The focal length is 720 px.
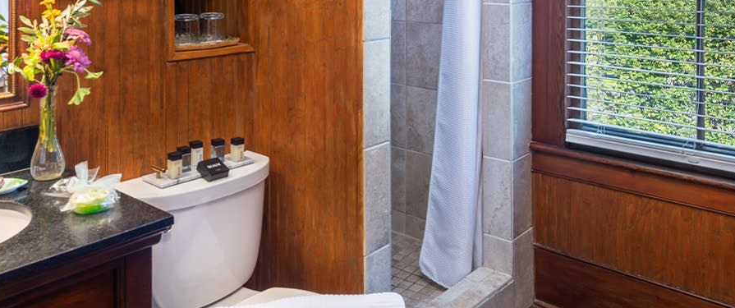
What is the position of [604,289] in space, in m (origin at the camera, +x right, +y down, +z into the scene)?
(0.89, 0.50, 2.74)

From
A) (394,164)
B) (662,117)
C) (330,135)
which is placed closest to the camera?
(330,135)

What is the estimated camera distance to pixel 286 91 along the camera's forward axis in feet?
7.17

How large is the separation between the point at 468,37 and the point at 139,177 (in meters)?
1.32

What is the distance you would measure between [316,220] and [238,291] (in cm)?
31

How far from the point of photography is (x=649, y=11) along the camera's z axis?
8.17 feet

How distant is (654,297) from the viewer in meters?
2.61

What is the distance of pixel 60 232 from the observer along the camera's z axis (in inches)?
55.3

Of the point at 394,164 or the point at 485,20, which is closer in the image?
the point at 485,20

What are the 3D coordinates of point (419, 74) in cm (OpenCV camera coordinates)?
(23, -36, 324)

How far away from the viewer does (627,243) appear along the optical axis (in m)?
2.66

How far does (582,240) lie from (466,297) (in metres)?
0.53

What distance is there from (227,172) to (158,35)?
0.43m

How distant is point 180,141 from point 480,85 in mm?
1208

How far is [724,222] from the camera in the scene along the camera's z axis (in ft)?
7.91

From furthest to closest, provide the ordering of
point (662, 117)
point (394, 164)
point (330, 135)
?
point (394, 164) → point (662, 117) → point (330, 135)

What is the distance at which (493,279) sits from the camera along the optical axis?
276 cm

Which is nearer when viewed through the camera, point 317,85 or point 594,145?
point 317,85

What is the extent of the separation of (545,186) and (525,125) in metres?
0.25

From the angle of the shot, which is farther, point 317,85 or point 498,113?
point 498,113

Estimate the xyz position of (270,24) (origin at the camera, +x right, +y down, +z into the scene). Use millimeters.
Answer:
(-299, -400, 2192)

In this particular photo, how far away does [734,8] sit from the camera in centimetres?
230

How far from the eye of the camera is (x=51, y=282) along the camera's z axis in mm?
1318
